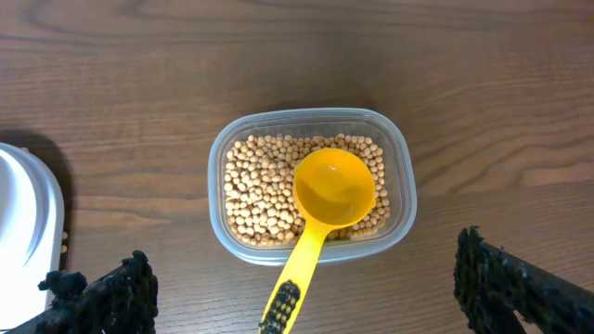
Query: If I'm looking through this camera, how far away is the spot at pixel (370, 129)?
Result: 26.1 cm.
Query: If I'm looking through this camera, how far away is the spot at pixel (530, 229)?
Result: 31.6 cm.
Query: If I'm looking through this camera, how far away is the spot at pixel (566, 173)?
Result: 33.5 cm.
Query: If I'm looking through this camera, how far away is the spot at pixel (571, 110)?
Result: 35.6 cm.
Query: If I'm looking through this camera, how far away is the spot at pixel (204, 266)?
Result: 28.5 cm.
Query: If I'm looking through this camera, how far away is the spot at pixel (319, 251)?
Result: 21.7 cm.
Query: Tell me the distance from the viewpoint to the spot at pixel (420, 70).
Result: Roughly 35.4 cm from the viewpoint.
